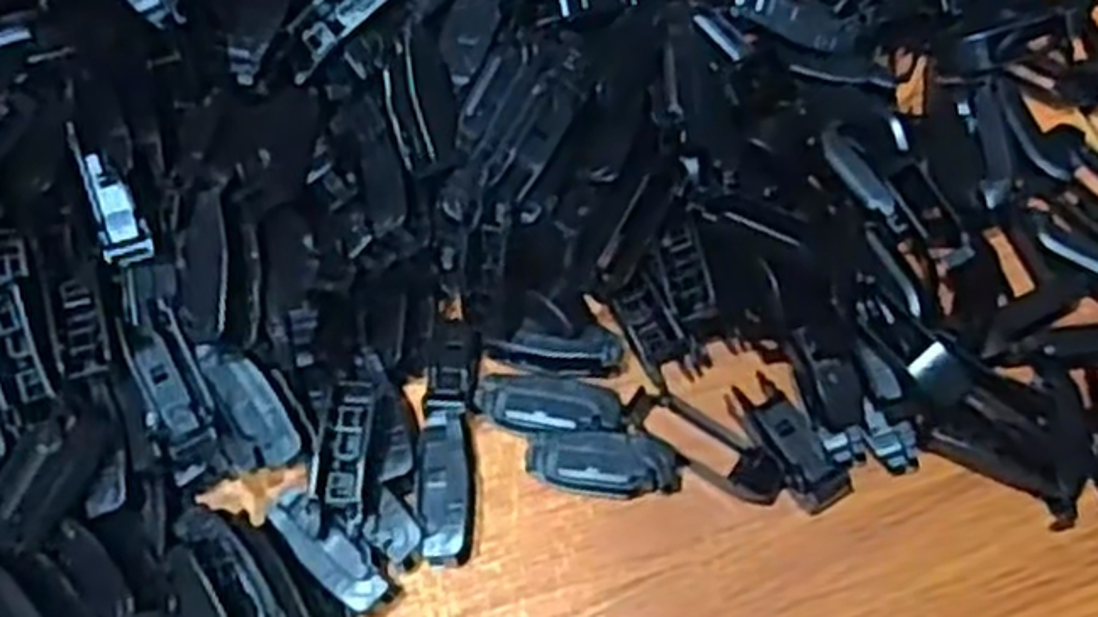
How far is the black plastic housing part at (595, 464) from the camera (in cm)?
38.8
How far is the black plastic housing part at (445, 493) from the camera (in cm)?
38.2
